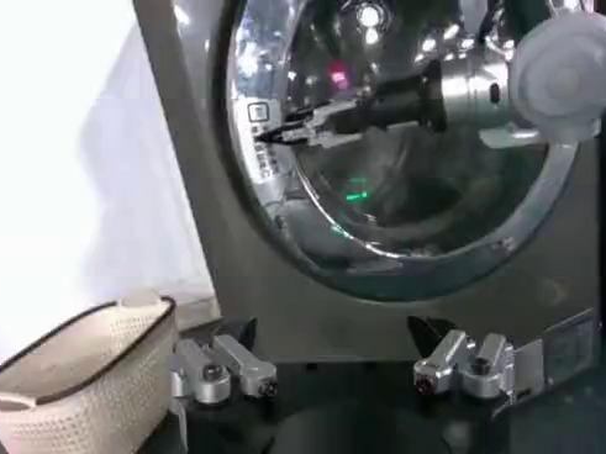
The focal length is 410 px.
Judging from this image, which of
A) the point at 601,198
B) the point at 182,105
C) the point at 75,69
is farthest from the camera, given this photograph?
the point at 75,69

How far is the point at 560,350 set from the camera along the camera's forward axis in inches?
29.88

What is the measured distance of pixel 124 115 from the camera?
120.9 cm

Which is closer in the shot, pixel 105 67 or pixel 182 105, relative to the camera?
pixel 182 105

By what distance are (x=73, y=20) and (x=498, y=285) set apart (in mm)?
1249

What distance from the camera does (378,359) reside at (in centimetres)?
66.9

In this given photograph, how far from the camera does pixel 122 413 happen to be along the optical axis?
78.3cm

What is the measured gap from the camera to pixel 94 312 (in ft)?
3.390

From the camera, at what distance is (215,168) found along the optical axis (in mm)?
544

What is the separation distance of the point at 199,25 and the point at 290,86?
0.131 meters

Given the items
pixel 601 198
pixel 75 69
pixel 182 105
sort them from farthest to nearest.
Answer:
pixel 75 69
pixel 601 198
pixel 182 105

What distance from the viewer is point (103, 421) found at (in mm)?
746

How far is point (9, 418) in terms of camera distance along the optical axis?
2.252ft

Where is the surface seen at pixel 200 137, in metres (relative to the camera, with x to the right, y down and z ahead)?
(-0.133, -0.116, 0.536)

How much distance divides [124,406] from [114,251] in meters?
0.589

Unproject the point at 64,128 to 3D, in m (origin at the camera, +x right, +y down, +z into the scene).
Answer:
(-0.668, -0.275, 1.166)

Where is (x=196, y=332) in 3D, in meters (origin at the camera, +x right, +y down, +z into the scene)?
(-0.335, 0.335, 1.300)

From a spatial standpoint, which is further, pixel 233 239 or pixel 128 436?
pixel 128 436

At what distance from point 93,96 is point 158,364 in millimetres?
781

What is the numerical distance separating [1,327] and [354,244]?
1.162 m

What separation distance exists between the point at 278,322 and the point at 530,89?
0.437 metres

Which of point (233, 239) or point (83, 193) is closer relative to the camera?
point (233, 239)

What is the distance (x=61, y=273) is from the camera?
4.011 feet
